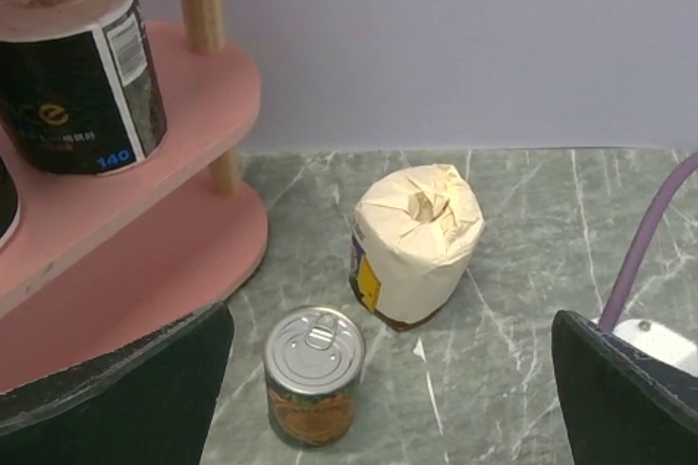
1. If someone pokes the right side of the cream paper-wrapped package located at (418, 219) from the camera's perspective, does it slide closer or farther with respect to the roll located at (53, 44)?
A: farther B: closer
B: closer
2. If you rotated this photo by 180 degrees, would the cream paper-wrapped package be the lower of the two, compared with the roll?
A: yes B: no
B: no
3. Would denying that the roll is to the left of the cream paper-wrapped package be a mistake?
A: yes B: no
A: yes
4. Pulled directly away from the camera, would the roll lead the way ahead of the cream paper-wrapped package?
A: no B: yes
A: no
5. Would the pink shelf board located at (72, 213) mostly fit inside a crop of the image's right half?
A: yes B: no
B: no
